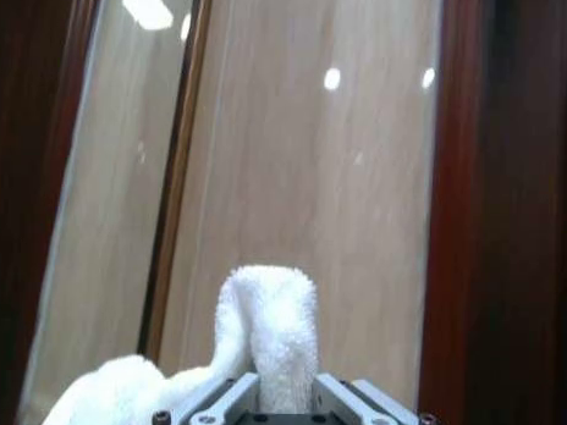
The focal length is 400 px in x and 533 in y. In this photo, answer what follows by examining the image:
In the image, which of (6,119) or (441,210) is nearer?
(441,210)

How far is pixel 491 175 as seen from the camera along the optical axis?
25.88 inches

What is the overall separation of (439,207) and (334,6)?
0.325 meters

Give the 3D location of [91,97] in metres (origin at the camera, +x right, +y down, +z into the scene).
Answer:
(-0.424, -0.191, 0.862)

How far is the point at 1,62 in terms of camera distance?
108.4 centimetres

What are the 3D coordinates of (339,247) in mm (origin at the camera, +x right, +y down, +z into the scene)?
(86, 41, 625)

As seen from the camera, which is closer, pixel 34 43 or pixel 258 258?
pixel 258 258

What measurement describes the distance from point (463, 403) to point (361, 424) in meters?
0.441

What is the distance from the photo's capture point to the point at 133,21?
0.869 meters

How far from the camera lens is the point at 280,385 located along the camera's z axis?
0.180m

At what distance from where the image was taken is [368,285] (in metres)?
0.598

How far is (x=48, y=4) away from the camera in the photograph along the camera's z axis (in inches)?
41.88

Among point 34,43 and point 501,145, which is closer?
point 501,145

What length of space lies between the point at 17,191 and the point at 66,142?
0.238 metres

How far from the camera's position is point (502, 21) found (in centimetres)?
70.6

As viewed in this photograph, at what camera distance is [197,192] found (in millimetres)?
723

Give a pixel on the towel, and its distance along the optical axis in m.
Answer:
(268, 320), 0.198 m

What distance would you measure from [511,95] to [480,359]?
0.324 meters
